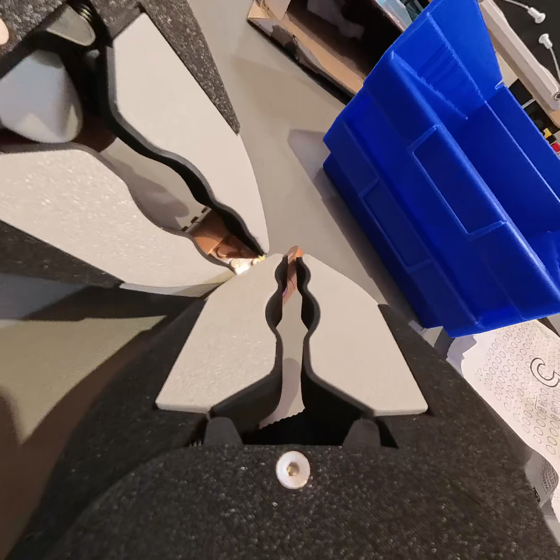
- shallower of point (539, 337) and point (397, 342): point (397, 342)
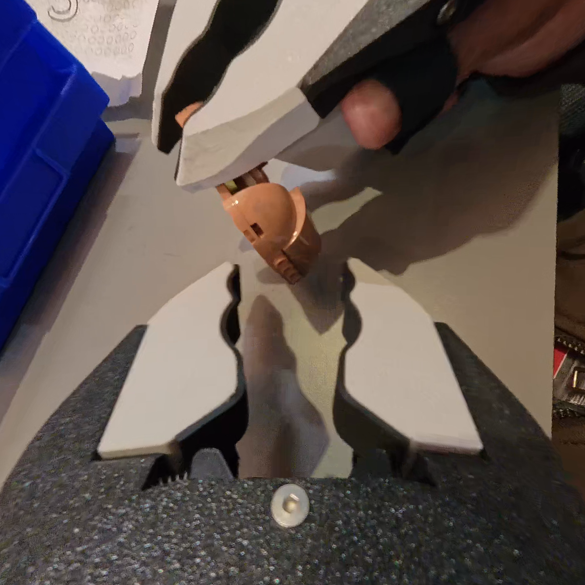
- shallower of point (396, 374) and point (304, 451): point (396, 374)
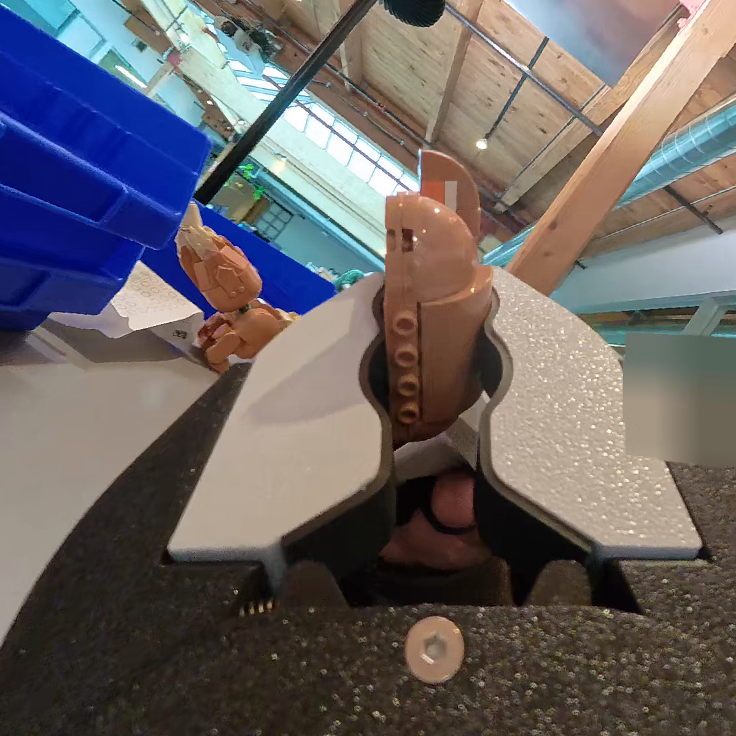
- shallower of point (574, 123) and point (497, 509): point (497, 509)
